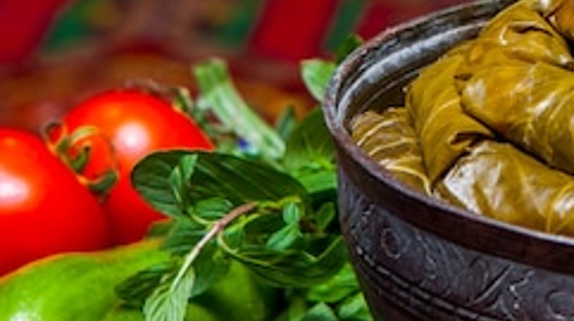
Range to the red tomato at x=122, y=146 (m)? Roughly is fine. around 1.3 metres
